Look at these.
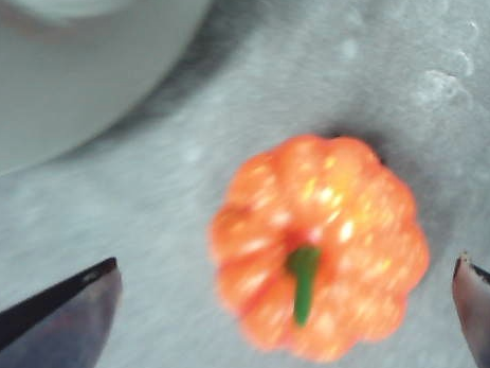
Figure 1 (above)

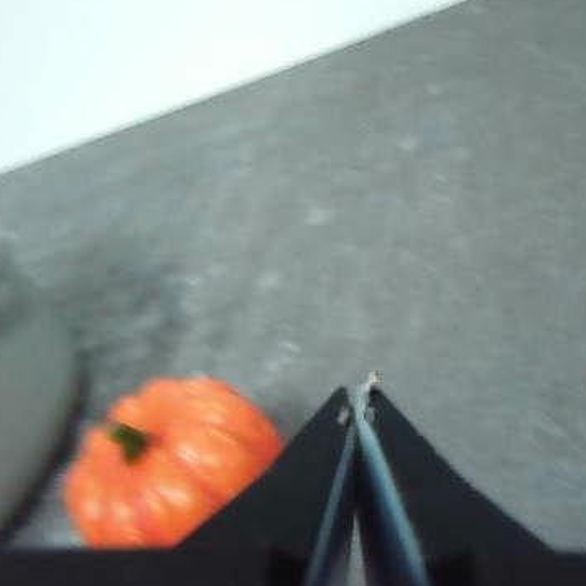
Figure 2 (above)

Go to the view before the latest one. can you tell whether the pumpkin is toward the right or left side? right
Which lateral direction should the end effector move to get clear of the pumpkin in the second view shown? right
